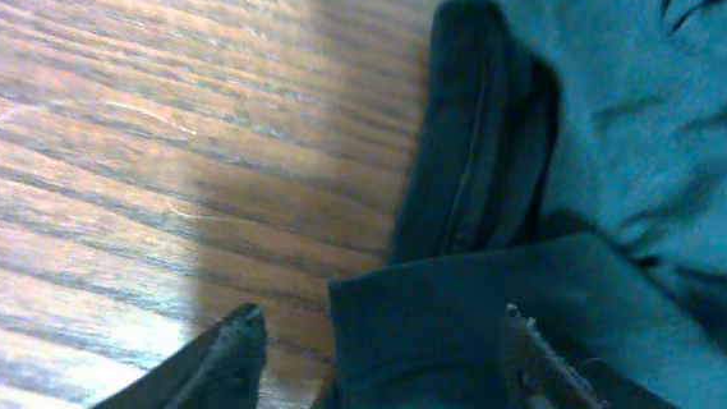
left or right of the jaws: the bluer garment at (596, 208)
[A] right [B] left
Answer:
A
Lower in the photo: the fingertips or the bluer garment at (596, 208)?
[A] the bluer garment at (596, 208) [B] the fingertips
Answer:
B
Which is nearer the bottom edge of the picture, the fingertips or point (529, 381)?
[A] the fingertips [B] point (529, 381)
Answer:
B
